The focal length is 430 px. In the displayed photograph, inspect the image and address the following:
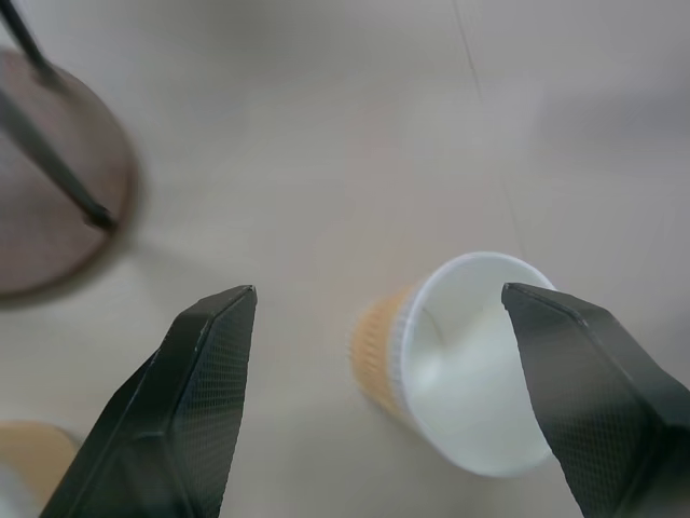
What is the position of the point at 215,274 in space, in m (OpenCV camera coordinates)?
(-0.059, 0.008, 0.204)

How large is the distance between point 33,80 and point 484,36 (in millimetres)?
264

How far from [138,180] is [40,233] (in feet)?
0.15

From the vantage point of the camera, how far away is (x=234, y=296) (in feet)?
0.30

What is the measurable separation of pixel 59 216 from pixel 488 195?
23.3cm

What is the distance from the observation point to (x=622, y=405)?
0.06 m

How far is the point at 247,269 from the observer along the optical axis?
0.686ft

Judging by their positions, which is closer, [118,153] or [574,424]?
[574,424]

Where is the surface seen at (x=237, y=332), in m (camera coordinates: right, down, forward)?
(-0.021, 0.015, 0.088)

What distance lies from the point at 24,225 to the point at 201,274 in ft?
0.24

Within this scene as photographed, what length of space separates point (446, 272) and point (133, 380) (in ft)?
0.37

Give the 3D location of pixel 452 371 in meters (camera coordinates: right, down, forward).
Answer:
(0.060, 0.060, 0.226)

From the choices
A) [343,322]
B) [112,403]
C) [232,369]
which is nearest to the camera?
[112,403]

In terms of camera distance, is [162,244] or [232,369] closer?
[232,369]

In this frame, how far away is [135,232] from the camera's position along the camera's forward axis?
19.4 centimetres

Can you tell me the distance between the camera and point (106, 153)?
7.57 inches

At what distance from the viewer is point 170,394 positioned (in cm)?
6.1

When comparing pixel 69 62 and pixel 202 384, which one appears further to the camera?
pixel 69 62

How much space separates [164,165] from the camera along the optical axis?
7.97 inches

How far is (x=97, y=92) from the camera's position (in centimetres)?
19.6

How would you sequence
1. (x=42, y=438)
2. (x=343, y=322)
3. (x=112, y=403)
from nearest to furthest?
(x=112, y=403) < (x=42, y=438) < (x=343, y=322)

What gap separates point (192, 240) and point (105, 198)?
0.137ft

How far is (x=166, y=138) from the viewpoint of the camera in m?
0.20
